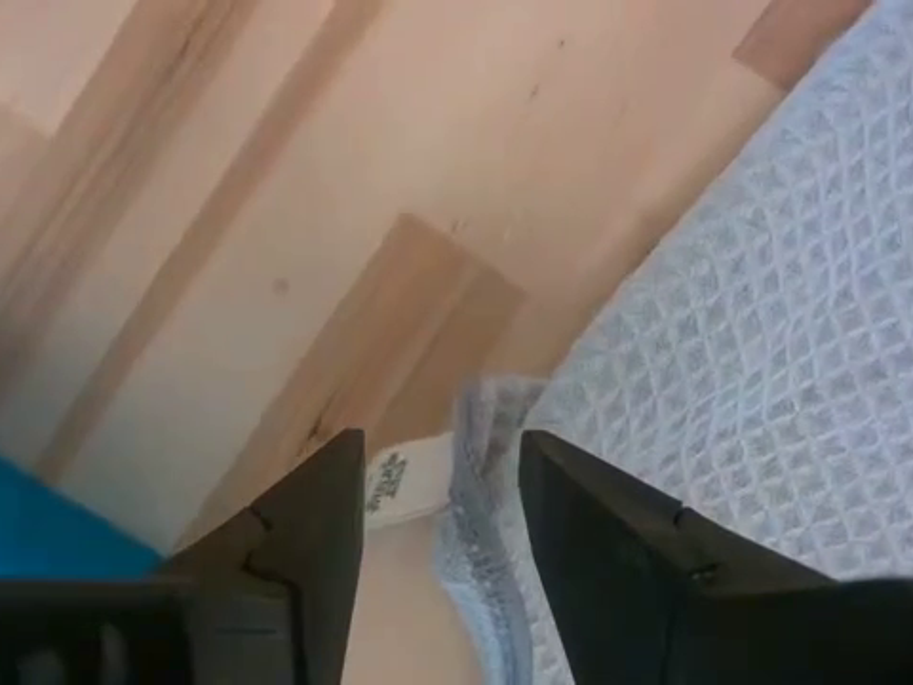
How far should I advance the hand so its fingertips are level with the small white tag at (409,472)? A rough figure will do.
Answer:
approximately 4 centimetres
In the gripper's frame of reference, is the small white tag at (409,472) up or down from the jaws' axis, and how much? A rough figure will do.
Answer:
down: 3 centimetres
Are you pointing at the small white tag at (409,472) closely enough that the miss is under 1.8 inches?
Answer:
yes
